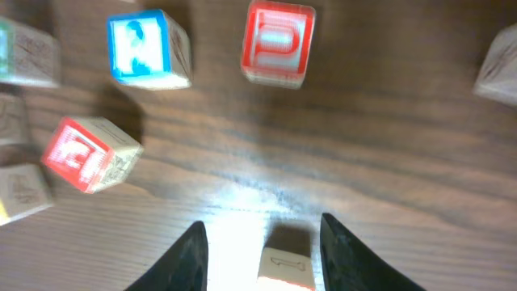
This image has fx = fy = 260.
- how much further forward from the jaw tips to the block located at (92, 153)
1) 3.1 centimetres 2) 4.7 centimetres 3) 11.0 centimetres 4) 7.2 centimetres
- 2) 4.7 centimetres
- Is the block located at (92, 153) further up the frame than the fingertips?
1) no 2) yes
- 2) yes
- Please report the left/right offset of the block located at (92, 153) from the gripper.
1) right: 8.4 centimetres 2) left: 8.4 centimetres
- 2) left: 8.4 centimetres
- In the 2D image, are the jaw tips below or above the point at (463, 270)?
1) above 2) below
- 1) above
